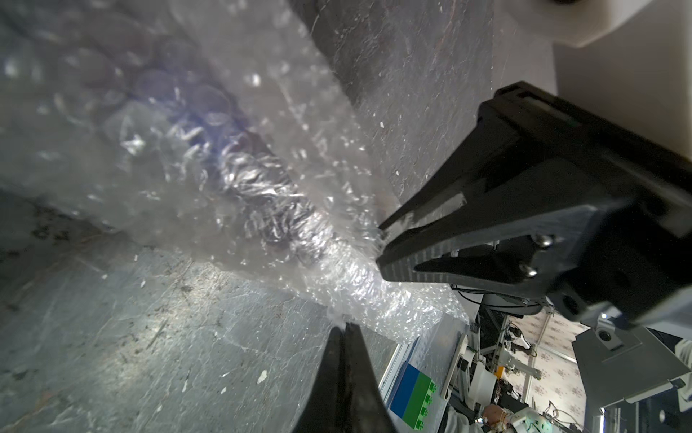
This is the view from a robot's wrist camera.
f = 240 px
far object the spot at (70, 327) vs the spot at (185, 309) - The spot at (185, 309).
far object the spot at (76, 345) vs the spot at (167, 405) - The spot at (167, 405).
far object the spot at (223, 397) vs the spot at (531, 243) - The spot at (223, 397).
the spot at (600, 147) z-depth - 79 millimeters.
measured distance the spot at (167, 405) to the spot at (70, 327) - 60 millimeters.
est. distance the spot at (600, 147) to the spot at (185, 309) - 178 millimeters.
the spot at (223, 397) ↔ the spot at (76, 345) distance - 83 millimeters.
